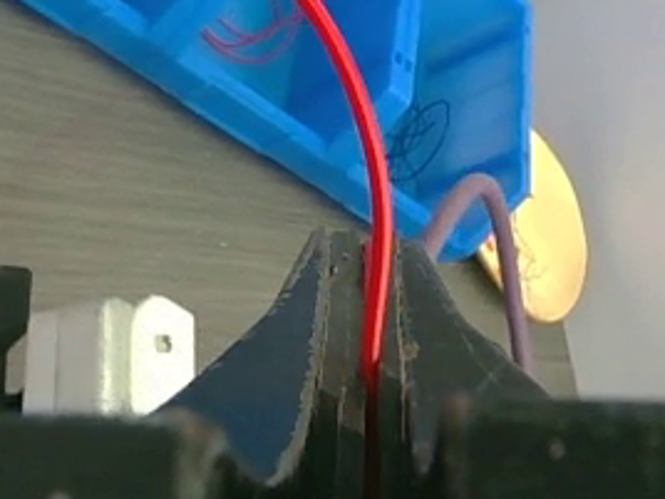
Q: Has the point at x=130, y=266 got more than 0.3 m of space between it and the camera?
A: Yep.
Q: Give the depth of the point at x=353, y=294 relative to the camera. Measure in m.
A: 0.114 m.
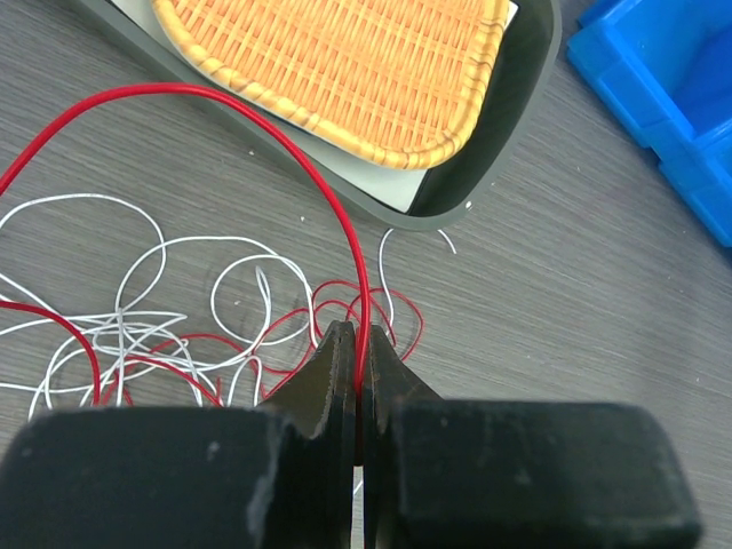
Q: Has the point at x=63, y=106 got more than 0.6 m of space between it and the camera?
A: Nope.
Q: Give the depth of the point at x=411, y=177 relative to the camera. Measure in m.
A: 0.303 m.
